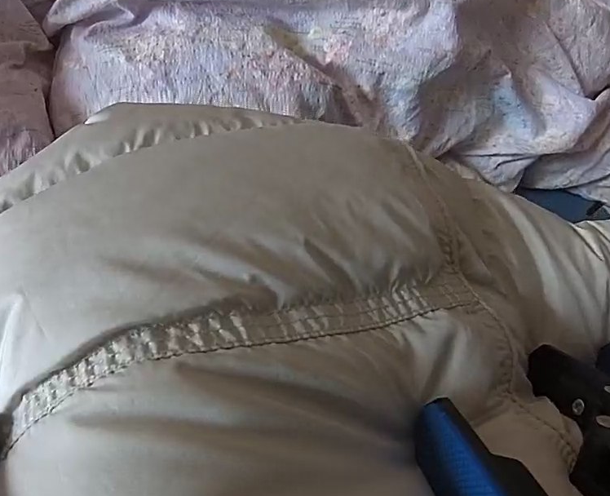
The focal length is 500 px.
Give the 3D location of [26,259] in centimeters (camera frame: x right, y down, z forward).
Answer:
(-6.6, 0.2, 10.7)

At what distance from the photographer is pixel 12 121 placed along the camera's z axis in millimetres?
262

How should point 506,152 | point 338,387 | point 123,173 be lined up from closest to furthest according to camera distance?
point 338,387
point 123,173
point 506,152

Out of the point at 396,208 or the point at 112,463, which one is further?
the point at 396,208

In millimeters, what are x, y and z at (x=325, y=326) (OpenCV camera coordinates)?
(5, 18, 113)

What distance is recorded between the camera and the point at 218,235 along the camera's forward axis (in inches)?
4.49

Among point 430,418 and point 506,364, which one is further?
point 506,364

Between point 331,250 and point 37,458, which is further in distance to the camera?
point 331,250

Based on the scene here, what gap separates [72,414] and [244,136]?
90mm

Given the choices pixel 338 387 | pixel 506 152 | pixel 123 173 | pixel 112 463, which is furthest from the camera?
pixel 506 152

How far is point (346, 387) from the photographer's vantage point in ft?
0.34

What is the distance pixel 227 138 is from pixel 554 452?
0.12 meters

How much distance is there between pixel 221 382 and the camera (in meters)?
0.10

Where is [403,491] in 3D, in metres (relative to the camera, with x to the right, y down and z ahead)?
(0.023, 0.050, 0.097)

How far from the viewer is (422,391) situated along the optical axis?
116 millimetres

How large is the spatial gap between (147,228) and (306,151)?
53 mm

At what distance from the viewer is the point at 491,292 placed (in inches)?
5.93

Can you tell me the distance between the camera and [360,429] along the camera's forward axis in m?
0.10

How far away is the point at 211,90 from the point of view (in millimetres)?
294

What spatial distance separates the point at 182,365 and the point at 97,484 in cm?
2.9

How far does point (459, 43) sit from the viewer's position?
31.8 centimetres

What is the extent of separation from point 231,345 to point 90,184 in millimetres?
60

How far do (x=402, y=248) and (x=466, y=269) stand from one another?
2.9cm
